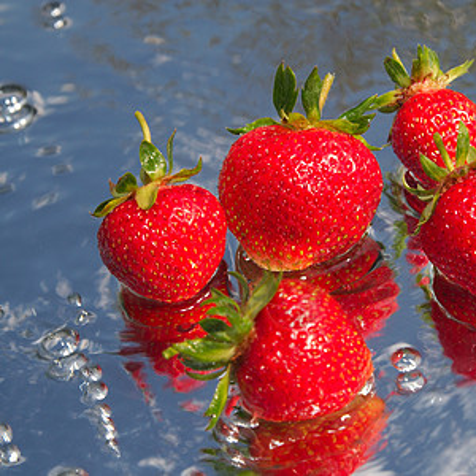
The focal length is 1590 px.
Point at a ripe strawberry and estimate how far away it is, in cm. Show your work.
Location: (281, 351)
Endpoints: (168, 349), (372, 362)
Size in the image = √((372 − 168)² + (362 − 349)²) = 204 px
Real size ≈ 4.5 cm
Depth = focal length × real size ÷ size in the image = 1590 × 4.5 ÷ 204 = 35.1 cm
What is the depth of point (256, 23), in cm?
50.6
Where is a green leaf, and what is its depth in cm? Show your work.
Location: (218, 400)
Endpoints: (207, 430), (229, 368)
Size in the image = √((229 − 207)² + (430 − 368)²) = 66 px
Real size ≈ 1.4 cm
Depth = focal length × real size ÷ size in the image = 1590 × 1.4 ÷ 66 = 33.7 cm
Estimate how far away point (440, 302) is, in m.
0.401
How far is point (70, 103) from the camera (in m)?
0.473
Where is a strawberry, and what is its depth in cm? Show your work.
Location: (300, 180)
Endpoints: (281, 270), (316, 69)
Size in the image = √((316 − 281)² + (270 − 69)²) = 204 px
Real size ≈ 5.0 cm
Depth = focal length × real size ÷ size in the image = 1590 × 5.0 ÷ 204 = 39.0 cm
